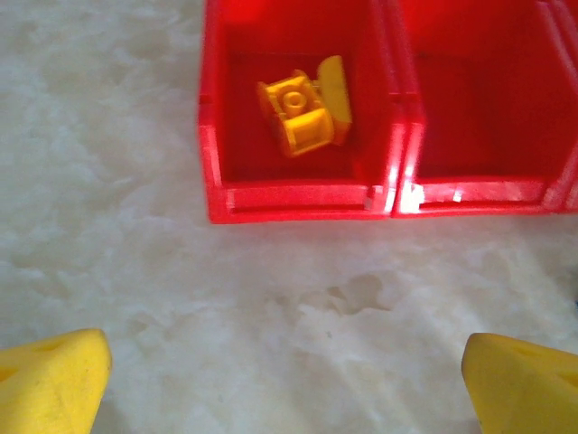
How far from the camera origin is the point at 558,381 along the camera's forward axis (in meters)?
0.067

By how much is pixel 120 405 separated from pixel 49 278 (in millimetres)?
98

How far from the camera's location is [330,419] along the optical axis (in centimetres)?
21.8

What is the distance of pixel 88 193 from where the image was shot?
26.1cm

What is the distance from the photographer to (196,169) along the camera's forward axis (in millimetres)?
274

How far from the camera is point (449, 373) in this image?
232mm

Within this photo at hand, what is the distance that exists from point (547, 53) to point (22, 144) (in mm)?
385

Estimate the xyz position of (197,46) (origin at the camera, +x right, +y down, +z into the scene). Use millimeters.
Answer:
(-77, -155, 317)

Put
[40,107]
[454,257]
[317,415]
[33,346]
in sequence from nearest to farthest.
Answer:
[33,346], [317,415], [454,257], [40,107]

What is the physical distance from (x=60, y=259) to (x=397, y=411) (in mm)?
245

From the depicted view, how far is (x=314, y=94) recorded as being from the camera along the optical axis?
251 mm

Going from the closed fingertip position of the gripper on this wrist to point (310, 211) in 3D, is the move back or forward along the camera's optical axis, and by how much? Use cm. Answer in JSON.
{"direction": "forward", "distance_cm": 13.8}

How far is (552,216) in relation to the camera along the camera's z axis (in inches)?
10.94

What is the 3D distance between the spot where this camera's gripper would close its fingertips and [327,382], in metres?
0.152

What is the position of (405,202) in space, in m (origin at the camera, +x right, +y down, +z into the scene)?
(0.080, -0.011, 0.232)

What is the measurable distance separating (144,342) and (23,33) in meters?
0.292

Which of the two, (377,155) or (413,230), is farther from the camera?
(413,230)

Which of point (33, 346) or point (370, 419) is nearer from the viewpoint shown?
point (33, 346)

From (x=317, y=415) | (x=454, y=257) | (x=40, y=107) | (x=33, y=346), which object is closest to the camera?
(x=33, y=346)

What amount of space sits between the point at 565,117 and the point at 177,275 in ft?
0.899

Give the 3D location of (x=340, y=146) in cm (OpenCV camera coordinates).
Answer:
(4.6, -5.9, 28.4)

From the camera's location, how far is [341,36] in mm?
297

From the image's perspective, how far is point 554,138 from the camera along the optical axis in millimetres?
232

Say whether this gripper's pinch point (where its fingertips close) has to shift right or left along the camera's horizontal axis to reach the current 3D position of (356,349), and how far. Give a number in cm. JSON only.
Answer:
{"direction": "right", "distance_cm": 4.8}

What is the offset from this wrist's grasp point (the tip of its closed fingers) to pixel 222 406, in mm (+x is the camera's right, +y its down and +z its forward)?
(-38, 80, 124)

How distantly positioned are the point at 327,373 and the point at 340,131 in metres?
0.170

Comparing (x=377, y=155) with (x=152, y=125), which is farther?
(x=152, y=125)
